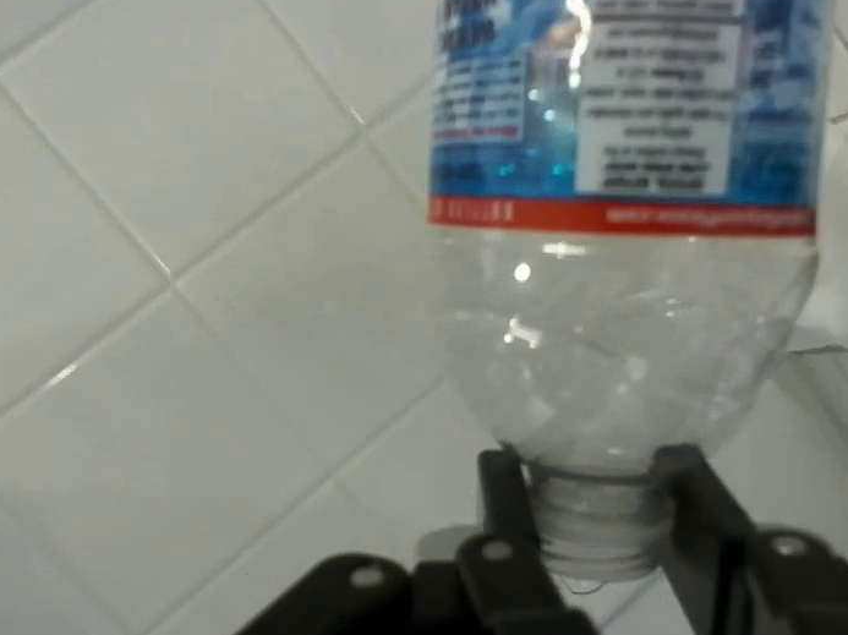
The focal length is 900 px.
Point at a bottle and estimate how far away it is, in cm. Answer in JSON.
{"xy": [634, 56], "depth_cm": 12.6}
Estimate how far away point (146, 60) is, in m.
0.378
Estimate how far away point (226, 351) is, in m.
0.388
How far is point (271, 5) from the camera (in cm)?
38.9
